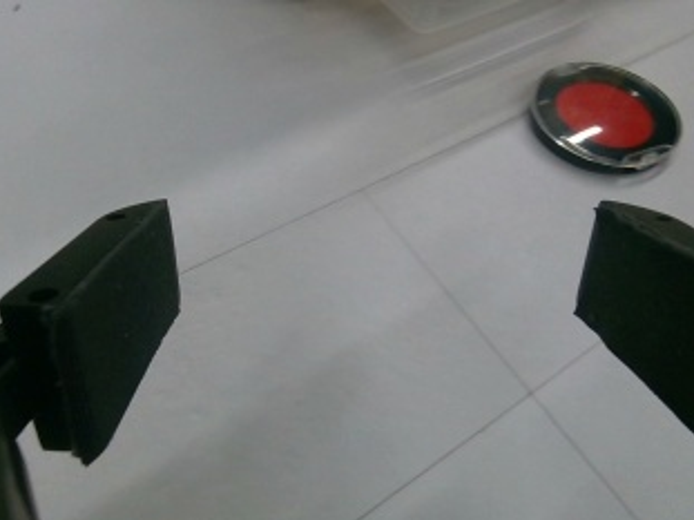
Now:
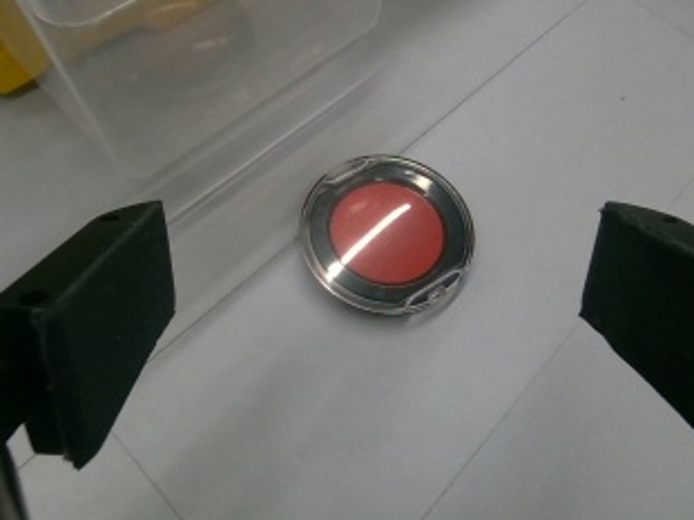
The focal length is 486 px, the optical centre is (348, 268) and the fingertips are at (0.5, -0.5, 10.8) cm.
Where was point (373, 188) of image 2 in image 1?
[594, 85]
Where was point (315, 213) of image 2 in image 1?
[545, 93]
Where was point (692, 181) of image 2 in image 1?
out of view
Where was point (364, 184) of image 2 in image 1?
[586, 81]
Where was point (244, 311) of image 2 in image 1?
[480, 151]
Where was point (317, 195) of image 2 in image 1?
[547, 82]
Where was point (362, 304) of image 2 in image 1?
[584, 155]
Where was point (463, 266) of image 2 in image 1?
[673, 144]
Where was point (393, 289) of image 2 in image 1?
[611, 149]
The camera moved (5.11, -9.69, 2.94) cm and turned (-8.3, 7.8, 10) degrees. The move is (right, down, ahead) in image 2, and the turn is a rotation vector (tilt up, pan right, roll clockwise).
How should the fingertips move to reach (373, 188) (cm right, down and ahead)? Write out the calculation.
In image 1: (594, 85)
Lens distortion: small
Without the rotation = (594, 85) rotated by (8.3, -7.8, -10) degrees = (489, -24)
Parallax in y = -24 − 188 = -212 px
Pixels from centre = -24 − 268 = -292 px
Depth = (focal length × move down − pixels from centre × move ahead) / parallax = (486 × (-9.69) − (-292) × 2.94) / (-212) = (-4709.34 − (-858.48)) / (-212) = -3850.86 / (-212) = 18.2 cm
Right of the camera = (x − centre x) × depth / focal length = (373 − 348) × 18.2 / 486 = 0.9 cm
Down from the camera = (y − centre y) × depth / focal length = (188 − 268) × 18.2 / 486 = -3.0 cm
From the fingertips = (right, down, depth) − fingertips = (0.9, -3.0, 18.2) − (0.5, -0.5, 10.8) = (0.4, -2.5, 7.4) cm
Would the fingertips close on that exact spot? no
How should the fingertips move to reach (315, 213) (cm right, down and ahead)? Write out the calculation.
In image 1: (545, 93)
Lens distortion: small
Without the rotation = (545, 93) rotated by (8.3, -7.8, -10) degrees = (443, -10)
Parallax in y = -10 − 213 = -223 px
Pixels from centre = -10 − 268 = -278 px
Depth = (focal length × move down − pixels from centre × move ahead) / parallax = (486 × (-9.69) − (-278) × 2.94) / (-223) = (-4709.34 − (-817.32)) / (-223) = -3892.02 / (-223) = 17.5 cm
Right of the camera = (x − centre x) × depth / focal length = (315 − 348) × 17.5 / 486 = -1.2 cm
Down from the camera = (y − centre y) × depth / focal length = (213 − 268) × 17.5 / 486 = -2.0 cm
From the fingertips = (right, down, depth) − fingertips = (-1.2, -2.0, 17.5) − (0.5, -0.5, 10.8) = (-1.7, -1.5, 6.7) cm
Would the fingertips close on that exact spot? no
